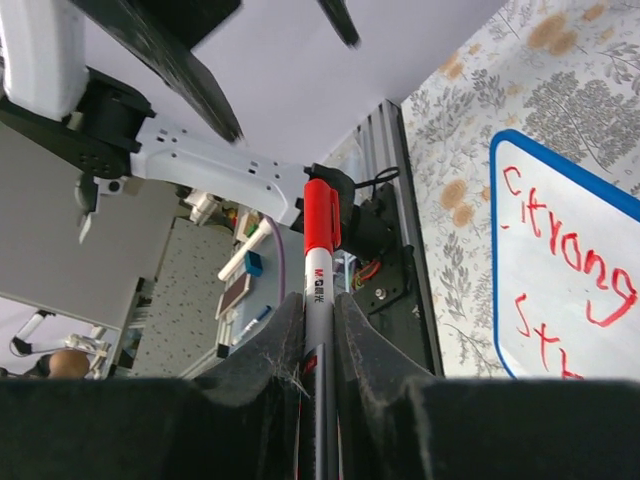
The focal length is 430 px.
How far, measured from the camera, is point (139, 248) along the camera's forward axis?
2.453 metres

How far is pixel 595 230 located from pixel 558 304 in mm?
65

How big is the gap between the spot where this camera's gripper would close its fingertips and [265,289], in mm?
737

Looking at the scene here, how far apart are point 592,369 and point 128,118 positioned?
46.5cm

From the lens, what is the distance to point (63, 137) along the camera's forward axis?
43.1 cm

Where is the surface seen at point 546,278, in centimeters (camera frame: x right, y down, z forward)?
(12.9, 2.2, 24.4)

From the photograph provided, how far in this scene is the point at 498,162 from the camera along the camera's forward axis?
25.6cm

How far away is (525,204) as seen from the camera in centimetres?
24.1

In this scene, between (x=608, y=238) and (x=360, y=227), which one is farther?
(x=360, y=227)

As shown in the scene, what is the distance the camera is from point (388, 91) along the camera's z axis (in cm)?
77.0

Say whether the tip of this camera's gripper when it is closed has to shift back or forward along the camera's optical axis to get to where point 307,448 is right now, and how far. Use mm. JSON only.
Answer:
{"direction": "back", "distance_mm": 53}

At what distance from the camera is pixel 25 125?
16.59 inches

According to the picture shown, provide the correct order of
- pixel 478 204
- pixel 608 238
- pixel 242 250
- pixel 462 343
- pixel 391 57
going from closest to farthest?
pixel 608 238
pixel 462 343
pixel 478 204
pixel 391 57
pixel 242 250

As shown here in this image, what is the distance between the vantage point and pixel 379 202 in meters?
0.631

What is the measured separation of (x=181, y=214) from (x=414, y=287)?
2377 millimetres

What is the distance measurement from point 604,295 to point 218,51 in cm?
68.6

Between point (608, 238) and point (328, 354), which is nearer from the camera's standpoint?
point (328, 354)

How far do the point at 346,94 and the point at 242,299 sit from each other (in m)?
0.481

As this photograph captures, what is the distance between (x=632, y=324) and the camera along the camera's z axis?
0.606 ft

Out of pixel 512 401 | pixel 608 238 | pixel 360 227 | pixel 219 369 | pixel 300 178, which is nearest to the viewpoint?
pixel 512 401

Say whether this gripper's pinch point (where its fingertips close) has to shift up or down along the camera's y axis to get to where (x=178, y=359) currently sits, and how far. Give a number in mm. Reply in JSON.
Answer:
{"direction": "down", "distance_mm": 598}

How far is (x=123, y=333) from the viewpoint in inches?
87.20

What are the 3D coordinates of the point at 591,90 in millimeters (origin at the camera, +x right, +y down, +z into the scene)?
(269, -148, 424)

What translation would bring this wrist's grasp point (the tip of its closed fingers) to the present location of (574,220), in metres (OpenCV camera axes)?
(0.120, -0.029, 0.053)

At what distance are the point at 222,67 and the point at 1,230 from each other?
200.6 cm

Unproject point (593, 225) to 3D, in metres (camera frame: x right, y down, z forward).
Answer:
(0.121, -0.006, 0.190)

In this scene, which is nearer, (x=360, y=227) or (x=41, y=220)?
(x=360, y=227)
